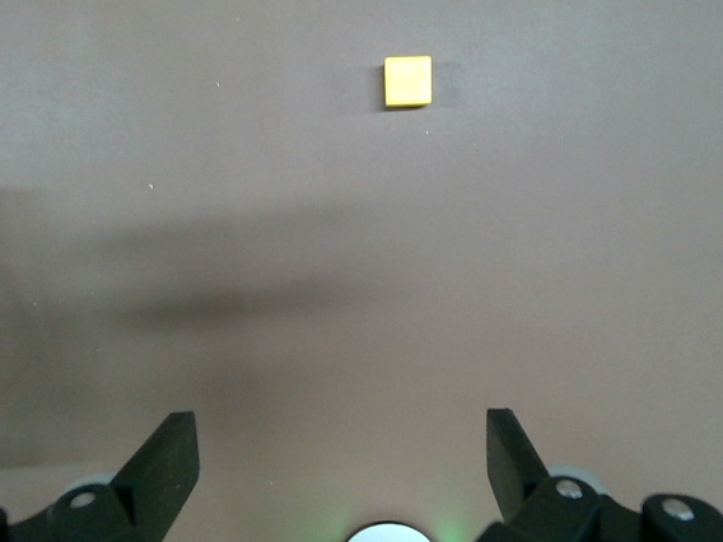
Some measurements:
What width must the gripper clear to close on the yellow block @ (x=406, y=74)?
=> 51 mm
